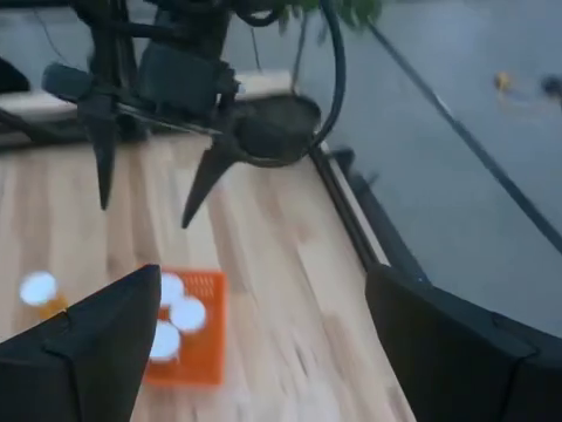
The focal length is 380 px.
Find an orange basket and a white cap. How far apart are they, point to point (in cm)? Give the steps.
Orange basket: pixel (194, 368), depth ≈ 50.5 cm
White cap: pixel (165, 345), depth ≈ 45.8 cm
Difference across the image ≈ 5.7 cm
Depth difference = 50.5 − 45.8 = 4.7 cm
Distance = √(difference across the image² + depth difference²) = √(5.7² + 4.7²) = 7.4 cm
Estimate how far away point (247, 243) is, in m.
0.63
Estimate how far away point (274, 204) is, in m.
0.69
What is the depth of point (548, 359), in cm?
5.6
